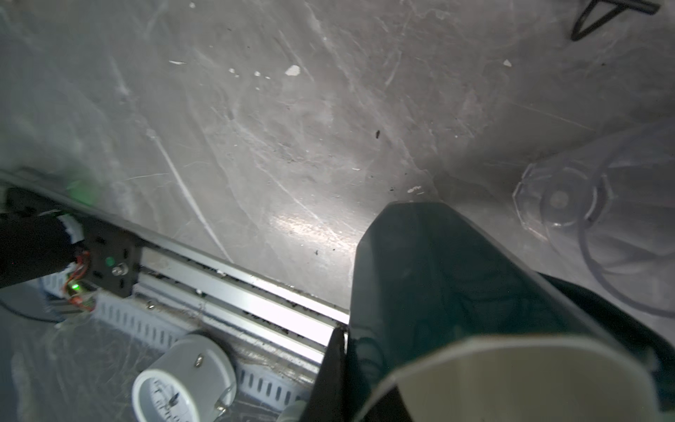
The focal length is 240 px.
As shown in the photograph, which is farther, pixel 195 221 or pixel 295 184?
pixel 195 221

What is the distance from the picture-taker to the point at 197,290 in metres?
0.271

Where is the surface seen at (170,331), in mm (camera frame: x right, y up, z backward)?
(-211, -138, -272)

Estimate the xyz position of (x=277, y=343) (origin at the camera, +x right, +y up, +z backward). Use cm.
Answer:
(-8.0, -13.9, -25.0)

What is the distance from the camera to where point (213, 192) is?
0.809 feet

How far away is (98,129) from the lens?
26.5 cm

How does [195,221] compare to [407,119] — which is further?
[195,221]

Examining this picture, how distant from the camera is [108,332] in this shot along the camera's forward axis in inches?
11.47

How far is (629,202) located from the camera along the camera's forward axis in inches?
6.99

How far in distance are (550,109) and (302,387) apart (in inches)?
12.86

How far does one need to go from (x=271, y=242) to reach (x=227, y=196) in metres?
0.064

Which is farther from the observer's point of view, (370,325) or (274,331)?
(274,331)

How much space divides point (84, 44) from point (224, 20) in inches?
6.79

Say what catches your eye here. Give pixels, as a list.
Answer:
- teal mug [438, 285]
- clear glass [584, 204]

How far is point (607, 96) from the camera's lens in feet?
0.566

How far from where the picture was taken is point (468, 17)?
7.22 inches

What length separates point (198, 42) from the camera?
22.9 centimetres

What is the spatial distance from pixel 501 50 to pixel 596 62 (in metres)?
0.065
